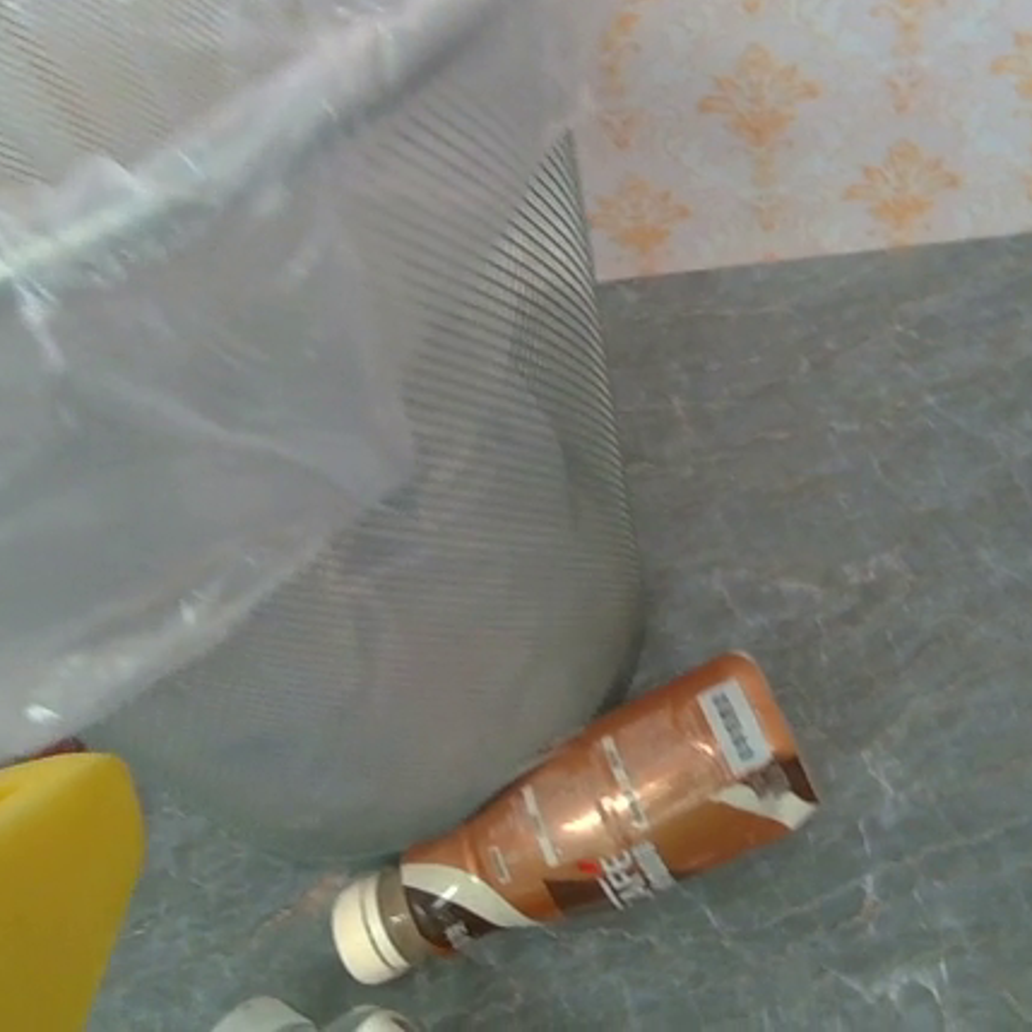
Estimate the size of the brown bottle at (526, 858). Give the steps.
Real size ≈ 16.2 cm
Edge pixels: (340, 951), (788, 728)
Size in the image = √((788 - 340)² + (951 - 728)²) = 500 px
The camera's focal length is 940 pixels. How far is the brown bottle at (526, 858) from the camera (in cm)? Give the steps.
Depth = focal length × real size / size in the image = 940 × 16.2 / 500 = 30.5 cm
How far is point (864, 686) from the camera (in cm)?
35.9
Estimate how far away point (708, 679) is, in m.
0.305
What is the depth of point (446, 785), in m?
0.293
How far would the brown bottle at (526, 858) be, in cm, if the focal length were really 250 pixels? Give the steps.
Depth = focal length × real size / size in the image = 250 × 16.2 / 500 = 8.1 cm
